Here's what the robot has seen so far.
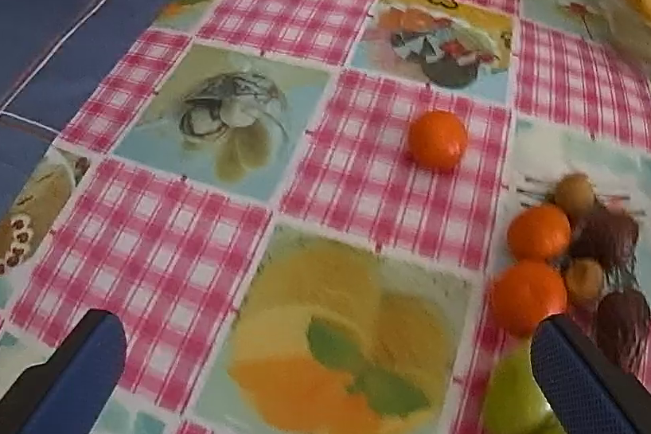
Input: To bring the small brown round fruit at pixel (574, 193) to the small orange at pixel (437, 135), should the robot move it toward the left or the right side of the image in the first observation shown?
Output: Left
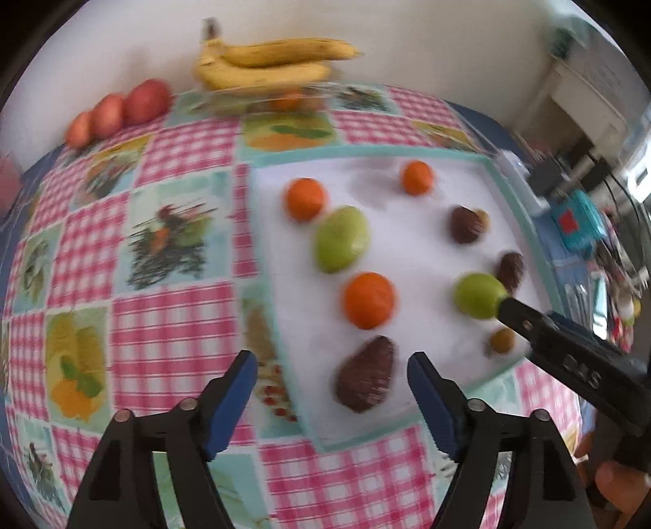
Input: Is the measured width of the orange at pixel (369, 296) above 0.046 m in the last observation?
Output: No
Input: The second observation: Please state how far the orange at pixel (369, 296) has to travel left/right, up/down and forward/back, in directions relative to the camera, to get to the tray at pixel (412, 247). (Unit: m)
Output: 0.048 m right, 0.041 m up and 0.054 m forward
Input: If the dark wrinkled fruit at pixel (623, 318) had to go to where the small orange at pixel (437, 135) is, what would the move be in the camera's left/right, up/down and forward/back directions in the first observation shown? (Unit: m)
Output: 0.087 m left, 0.095 m up and 0.068 m forward
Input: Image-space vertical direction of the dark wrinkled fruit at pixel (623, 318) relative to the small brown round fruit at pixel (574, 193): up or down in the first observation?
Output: Down
